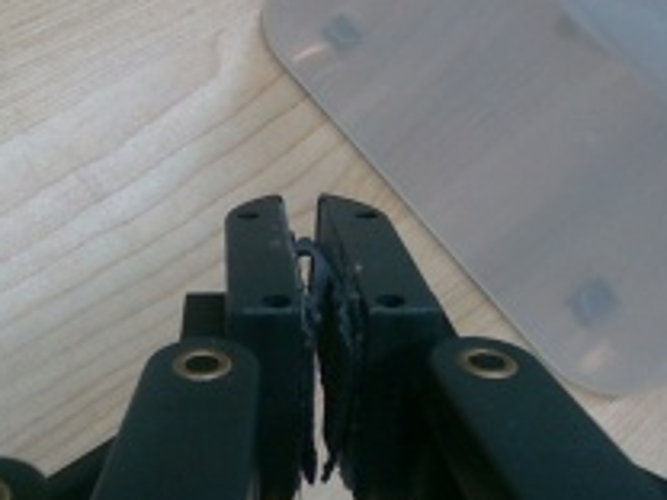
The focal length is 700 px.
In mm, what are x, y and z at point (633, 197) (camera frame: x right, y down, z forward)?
(63, -11, 157)

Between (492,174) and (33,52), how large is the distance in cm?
13.8

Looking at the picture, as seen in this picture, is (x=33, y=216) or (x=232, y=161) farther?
(x=232, y=161)

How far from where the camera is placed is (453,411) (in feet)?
0.233

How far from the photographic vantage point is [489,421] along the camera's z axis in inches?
2.69

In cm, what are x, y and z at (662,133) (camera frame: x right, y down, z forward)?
(6.3, -2.3, 14.3)

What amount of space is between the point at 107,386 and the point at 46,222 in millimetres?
49

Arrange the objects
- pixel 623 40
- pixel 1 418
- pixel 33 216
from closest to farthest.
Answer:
pixel 623 40 → pixel 1 418 → pixel 33 216

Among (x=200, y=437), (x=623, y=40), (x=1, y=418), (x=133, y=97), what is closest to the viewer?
(x=200, y=437)

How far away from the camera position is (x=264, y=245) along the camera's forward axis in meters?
0.101

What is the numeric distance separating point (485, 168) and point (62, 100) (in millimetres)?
122

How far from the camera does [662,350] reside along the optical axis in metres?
0.183

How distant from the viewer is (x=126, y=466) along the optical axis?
2.34 inches

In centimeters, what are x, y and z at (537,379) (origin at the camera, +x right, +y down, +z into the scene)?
(2.1, 1.4, 7.6)

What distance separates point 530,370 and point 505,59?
4.06 inches

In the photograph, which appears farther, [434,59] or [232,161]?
[232,161]

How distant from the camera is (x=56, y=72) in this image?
20.3cm

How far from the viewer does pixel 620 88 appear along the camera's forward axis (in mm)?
145

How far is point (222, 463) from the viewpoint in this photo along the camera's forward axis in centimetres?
6.1

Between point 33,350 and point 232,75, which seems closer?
point 33,350

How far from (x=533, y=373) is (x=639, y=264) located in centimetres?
10.2

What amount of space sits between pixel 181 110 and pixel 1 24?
6.1 cm

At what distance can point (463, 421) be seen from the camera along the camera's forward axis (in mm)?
69
